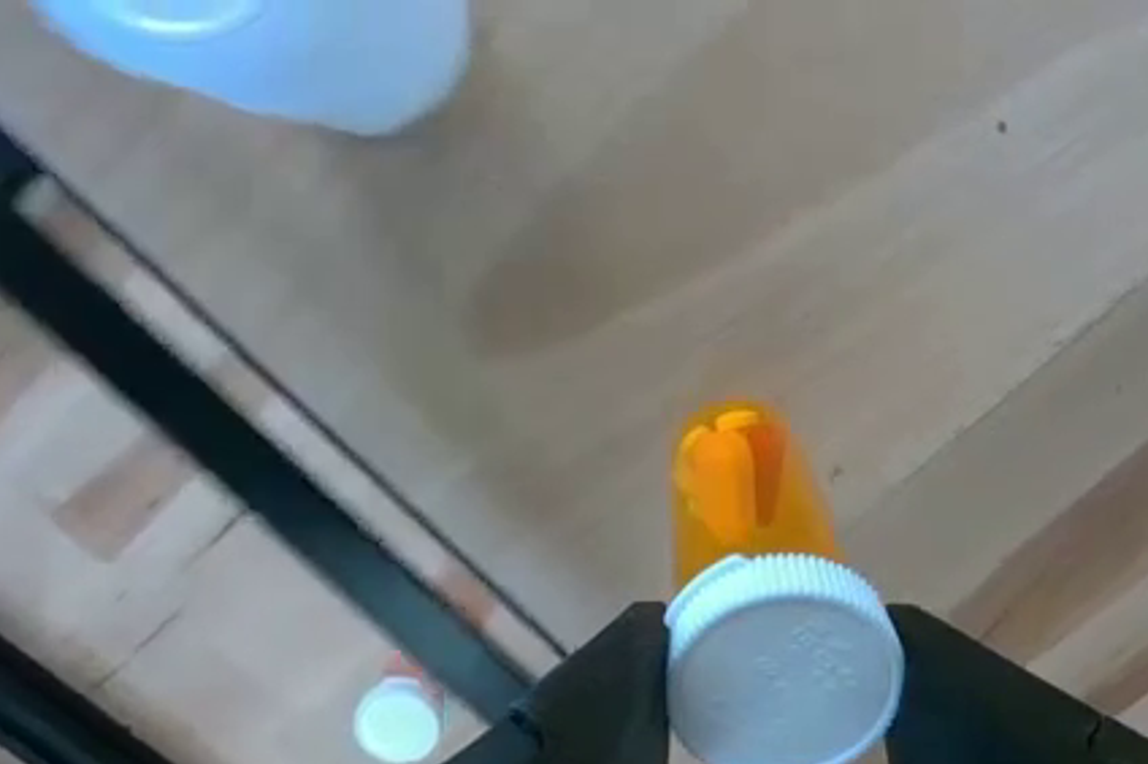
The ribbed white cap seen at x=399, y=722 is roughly 0.03 m across.
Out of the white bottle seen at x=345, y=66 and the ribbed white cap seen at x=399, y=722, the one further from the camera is the ribbed white cap.
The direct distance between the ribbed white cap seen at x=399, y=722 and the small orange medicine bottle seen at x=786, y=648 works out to 0.22 m.
